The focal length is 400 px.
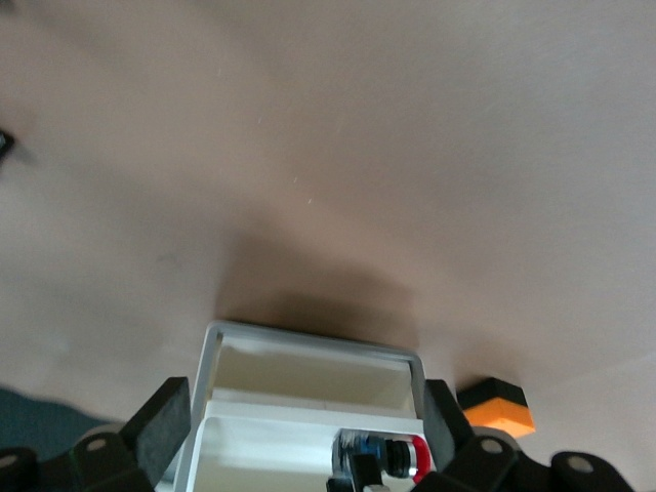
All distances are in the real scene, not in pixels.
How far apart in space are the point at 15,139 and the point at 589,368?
0.72 m

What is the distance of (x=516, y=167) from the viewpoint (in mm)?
321

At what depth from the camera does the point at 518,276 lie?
41.9 cm

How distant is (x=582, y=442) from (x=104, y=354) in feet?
2.90

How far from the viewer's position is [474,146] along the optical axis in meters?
0.31

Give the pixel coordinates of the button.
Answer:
(395, 457)

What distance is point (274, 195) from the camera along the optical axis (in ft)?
1.14

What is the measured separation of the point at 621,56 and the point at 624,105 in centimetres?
3.8

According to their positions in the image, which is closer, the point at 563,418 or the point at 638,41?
the point at 638,41

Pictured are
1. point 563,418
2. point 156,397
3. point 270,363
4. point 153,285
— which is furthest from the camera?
point 563,418

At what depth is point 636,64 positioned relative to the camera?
0.26 meters

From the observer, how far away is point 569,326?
1.596ft

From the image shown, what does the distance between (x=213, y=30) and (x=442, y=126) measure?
0.562ft

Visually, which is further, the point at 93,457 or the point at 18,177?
the point at 18,177

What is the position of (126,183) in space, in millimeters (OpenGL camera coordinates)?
(-178, 58, -343)

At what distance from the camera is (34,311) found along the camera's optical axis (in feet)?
1.61

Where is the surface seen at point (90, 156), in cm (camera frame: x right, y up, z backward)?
(-19.8, 7.7, -32.4)

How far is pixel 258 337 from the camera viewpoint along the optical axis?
0.49m
